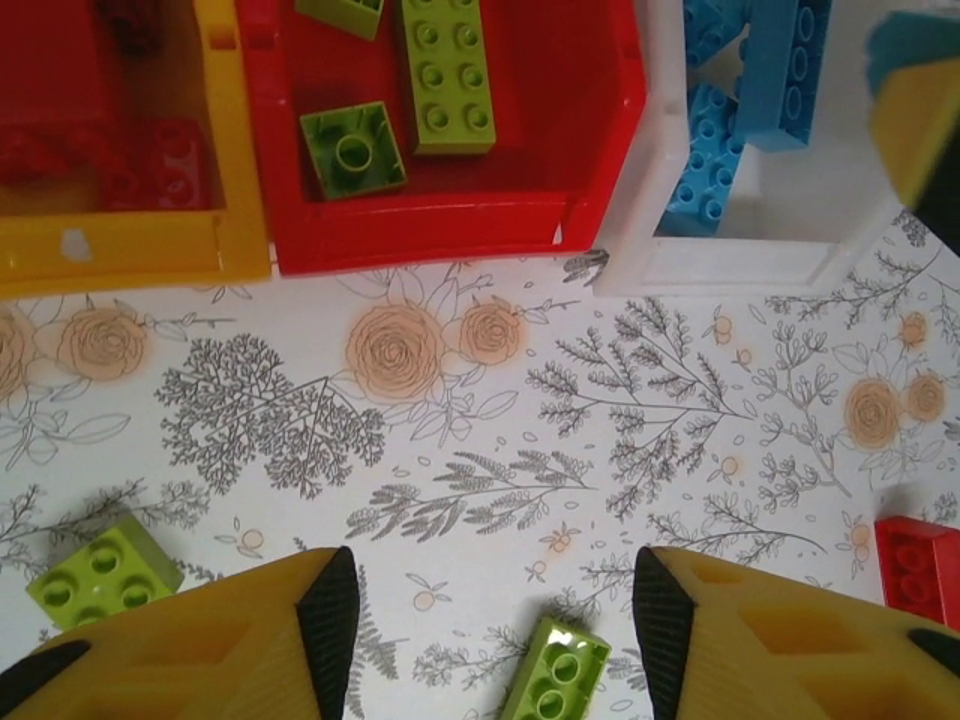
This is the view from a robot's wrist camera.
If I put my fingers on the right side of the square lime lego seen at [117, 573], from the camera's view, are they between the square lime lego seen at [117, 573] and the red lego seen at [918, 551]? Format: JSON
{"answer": "yes"}

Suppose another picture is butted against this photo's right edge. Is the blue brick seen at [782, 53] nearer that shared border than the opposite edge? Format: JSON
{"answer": "yes"}

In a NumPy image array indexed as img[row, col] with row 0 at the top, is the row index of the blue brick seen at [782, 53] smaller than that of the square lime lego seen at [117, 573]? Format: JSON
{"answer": "yes"}

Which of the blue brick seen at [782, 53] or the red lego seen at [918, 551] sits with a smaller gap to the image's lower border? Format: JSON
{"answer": "the red lego"}

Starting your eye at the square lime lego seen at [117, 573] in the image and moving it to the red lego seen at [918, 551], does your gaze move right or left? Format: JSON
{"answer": "right"}

